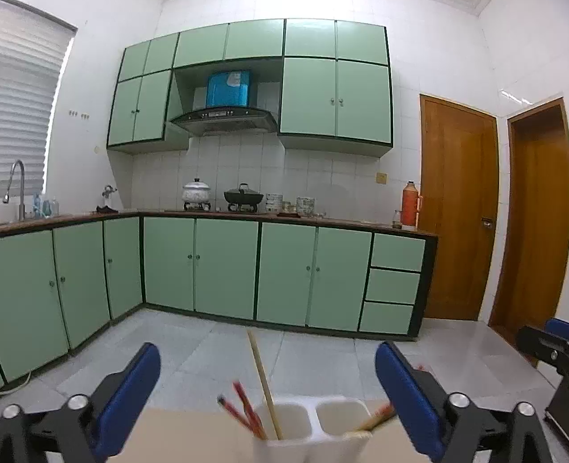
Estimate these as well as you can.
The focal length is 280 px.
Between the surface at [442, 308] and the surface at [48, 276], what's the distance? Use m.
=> 2.96 m.
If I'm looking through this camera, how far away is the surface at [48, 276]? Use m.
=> 0.98 m.
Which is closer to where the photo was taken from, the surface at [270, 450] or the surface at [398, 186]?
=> The surface at [270, 450].
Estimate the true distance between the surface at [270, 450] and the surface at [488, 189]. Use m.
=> 2.72 m.
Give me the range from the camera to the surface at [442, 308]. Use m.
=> 2.18 m.
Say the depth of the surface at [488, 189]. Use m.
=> 2.02 m.
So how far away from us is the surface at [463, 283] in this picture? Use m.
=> 2.14 m.
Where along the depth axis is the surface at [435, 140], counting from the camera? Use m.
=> 2.06 m.
